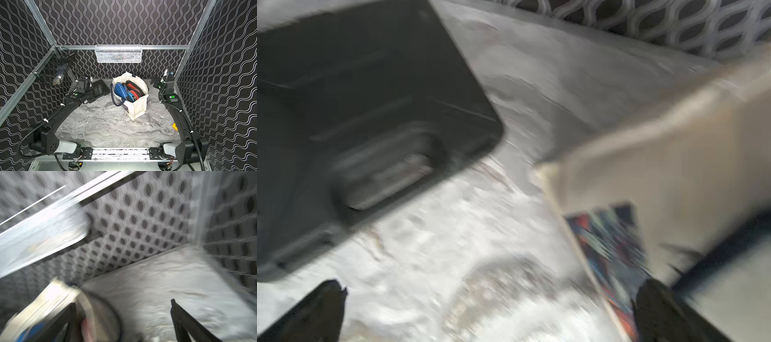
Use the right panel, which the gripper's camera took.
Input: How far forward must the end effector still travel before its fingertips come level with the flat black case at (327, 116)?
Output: 6.7in.
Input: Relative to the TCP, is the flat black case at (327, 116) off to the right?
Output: No.
